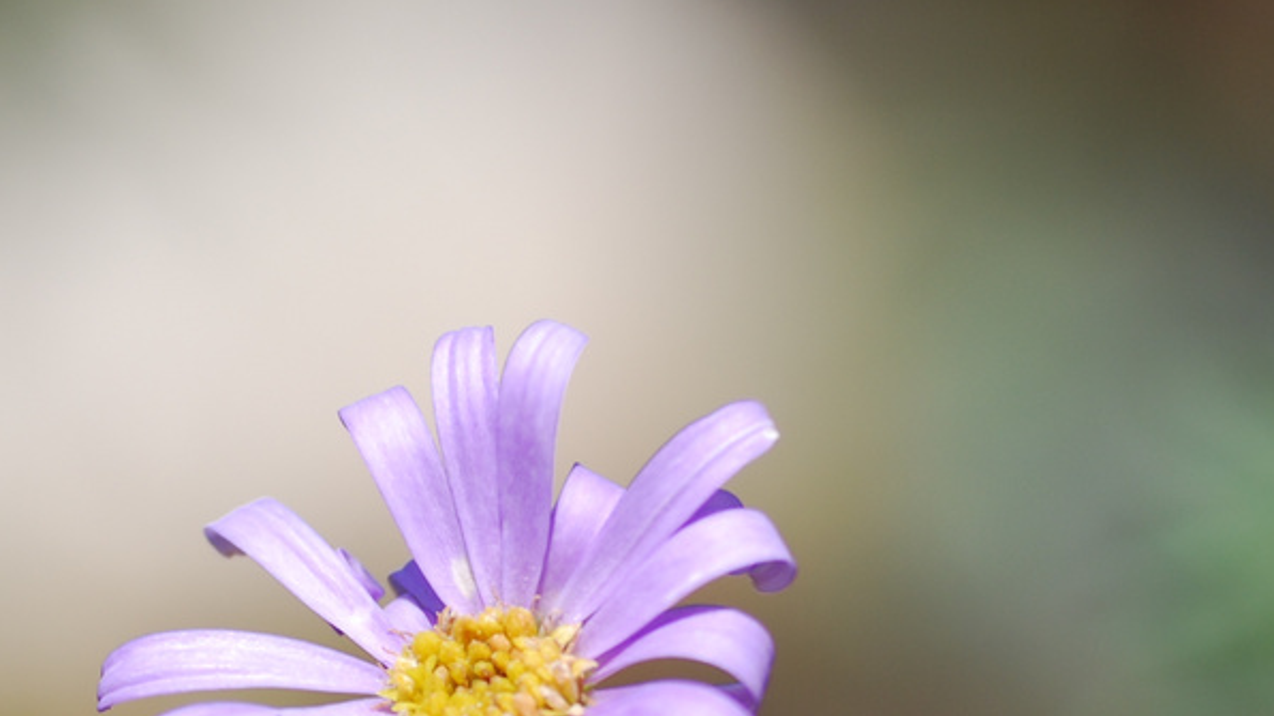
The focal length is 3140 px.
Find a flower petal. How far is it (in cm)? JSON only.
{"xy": [227, 667], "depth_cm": 11.8}
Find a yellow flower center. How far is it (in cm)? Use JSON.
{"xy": [486, 689], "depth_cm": 12.2}
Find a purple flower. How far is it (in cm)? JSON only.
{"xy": [471, 655], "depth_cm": 12.4}
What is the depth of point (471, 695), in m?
0.12
